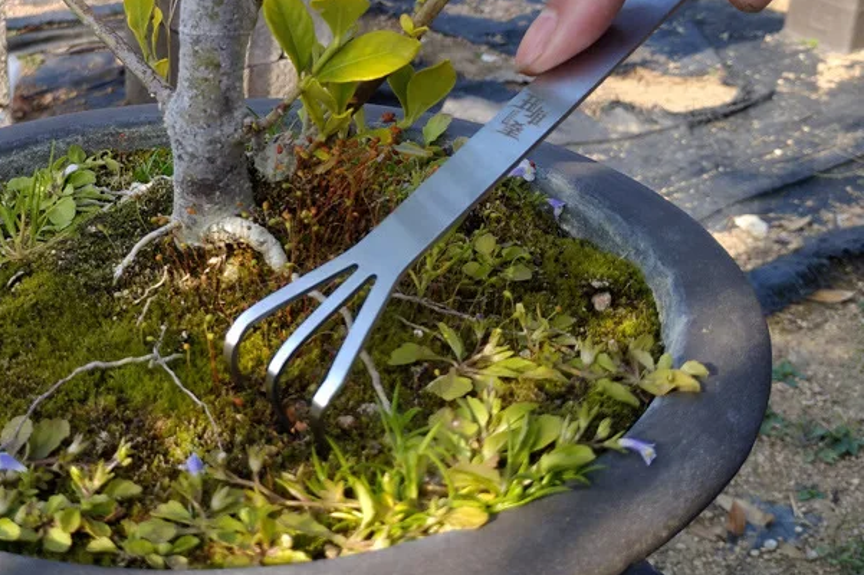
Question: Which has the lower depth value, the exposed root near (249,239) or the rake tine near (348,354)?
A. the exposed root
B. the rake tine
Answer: B

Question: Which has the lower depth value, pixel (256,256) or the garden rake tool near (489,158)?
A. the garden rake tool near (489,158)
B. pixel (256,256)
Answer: A

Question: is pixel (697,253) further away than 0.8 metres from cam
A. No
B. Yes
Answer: A

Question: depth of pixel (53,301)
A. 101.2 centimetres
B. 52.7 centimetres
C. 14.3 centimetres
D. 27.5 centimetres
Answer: B

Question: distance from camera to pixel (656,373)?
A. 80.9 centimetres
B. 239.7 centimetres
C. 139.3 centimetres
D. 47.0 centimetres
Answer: D

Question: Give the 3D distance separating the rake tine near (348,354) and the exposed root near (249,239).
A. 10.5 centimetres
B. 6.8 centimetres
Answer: A

